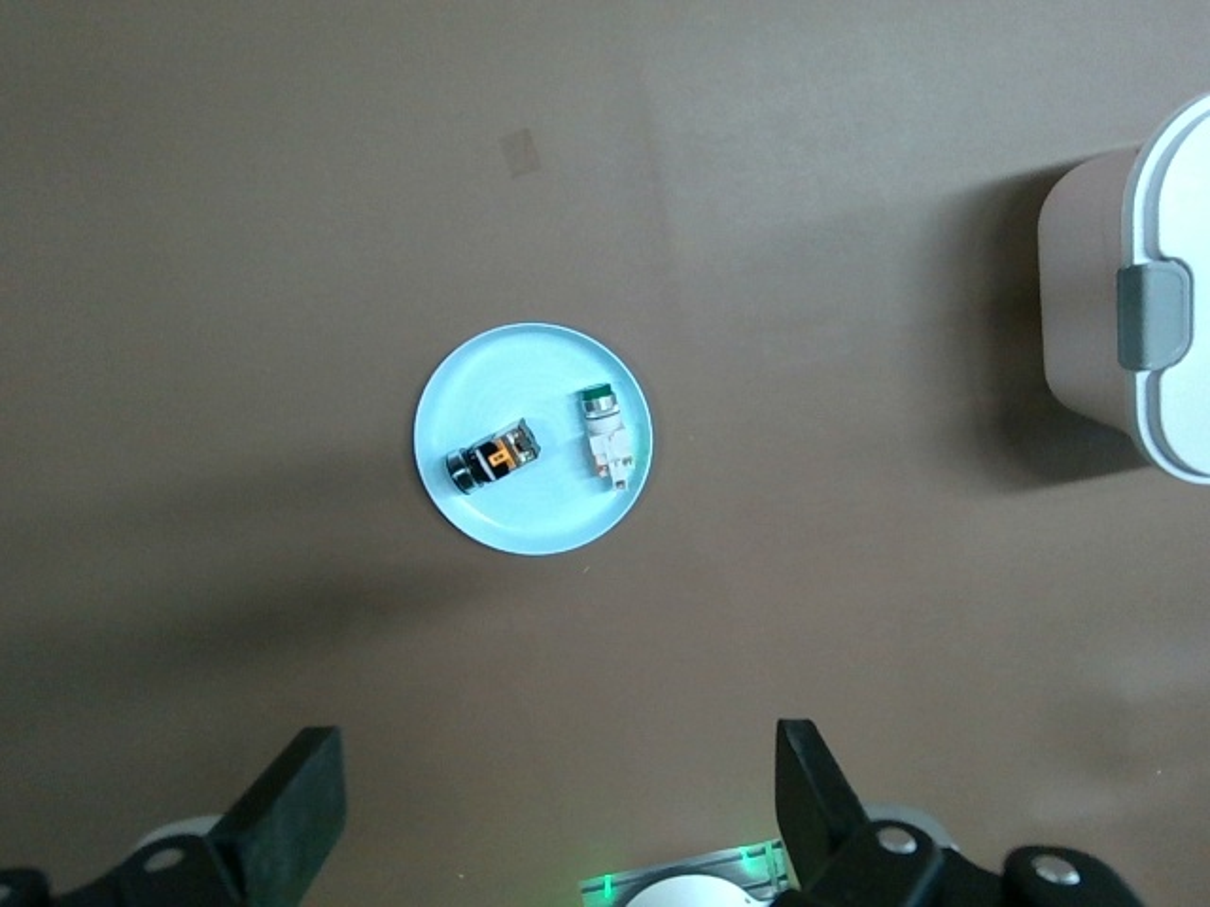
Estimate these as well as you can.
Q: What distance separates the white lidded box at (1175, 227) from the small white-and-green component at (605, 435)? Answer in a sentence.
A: A string stretched from the white lidded box to the small white-and-green component would measure 37.6 cm.
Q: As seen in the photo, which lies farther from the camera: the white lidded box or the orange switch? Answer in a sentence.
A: Between the white lidded box and the orange switch, the greater distance from the camera belongs to the orange switch.
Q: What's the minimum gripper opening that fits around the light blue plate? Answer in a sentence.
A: The width of the light blue plate is 18.8 cm.
